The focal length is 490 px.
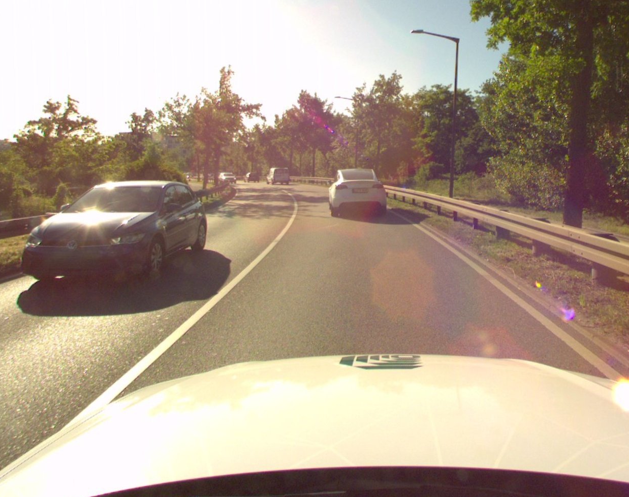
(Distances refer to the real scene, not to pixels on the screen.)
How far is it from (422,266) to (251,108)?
34.3 m

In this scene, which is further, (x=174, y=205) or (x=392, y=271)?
(x=174, y=205)

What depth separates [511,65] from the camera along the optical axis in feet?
58.2

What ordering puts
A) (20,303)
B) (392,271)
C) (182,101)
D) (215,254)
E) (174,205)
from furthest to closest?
(182,101) → (215,254) → (174,205) → (392,271) → (20,303)

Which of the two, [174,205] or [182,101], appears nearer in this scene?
[174,205]

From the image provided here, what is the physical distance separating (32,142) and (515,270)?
26998 mm

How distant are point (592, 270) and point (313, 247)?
5.37 m

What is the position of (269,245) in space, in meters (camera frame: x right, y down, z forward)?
(-0.88, -0.09, 10.53)

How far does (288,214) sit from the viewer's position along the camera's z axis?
18398mm

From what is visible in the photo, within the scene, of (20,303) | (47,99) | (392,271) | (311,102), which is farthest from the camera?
(311,102)

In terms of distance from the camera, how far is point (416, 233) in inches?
455

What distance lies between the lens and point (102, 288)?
710cm

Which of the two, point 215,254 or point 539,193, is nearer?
point 215,254

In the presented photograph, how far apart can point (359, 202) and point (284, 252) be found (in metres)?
6.62

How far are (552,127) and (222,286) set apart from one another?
14.5 meters

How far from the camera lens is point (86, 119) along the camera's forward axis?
34.4 meters

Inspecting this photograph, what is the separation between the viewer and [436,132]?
171 feet

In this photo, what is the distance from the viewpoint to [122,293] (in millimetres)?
6782

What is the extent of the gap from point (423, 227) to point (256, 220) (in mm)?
5903

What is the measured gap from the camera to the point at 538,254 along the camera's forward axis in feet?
24.8

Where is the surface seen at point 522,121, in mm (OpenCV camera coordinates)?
(8274, -4900, 18188)

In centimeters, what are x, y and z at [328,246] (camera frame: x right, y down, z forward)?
(34, -7, 1019)

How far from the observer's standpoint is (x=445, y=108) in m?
52.8
